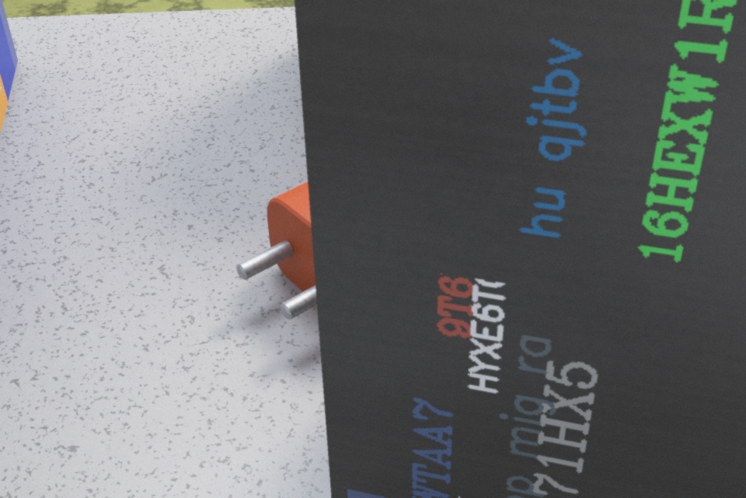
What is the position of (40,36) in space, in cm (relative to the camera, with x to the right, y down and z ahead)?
(-12.3, -7.8, 38.7)

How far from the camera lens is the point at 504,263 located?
15.9 centimetres

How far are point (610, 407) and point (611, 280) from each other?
0.089ft

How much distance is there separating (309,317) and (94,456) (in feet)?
0.21

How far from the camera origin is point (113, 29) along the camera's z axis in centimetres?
39.1

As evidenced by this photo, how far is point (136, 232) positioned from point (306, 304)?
2.78 inches

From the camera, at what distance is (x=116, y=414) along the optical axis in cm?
24.4

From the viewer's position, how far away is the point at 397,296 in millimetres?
170

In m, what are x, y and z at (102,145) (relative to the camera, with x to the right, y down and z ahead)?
(-0.085, -0.032, 0.331)

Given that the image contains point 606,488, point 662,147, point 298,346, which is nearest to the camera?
point 662,147

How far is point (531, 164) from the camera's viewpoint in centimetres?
14.7

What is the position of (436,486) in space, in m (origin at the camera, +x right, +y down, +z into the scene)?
(0.012, 0.045, 0.198)

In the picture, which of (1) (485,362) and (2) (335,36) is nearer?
(2) (335,36)

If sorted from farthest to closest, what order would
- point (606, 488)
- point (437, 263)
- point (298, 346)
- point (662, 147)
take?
1. point (298, 346)
2. point (606, 488)
3. point (437, 263)
4. point (662, 147)

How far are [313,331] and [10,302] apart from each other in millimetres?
81

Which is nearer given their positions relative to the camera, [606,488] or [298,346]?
[606,488]

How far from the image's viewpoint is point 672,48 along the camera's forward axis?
131 mm

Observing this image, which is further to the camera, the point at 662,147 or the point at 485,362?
the point at 485,362

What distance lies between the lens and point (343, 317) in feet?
0.58

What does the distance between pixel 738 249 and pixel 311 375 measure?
0.13m

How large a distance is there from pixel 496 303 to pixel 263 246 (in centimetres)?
13.5

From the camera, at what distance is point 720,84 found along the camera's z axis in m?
0.13

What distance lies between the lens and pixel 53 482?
0.753ft
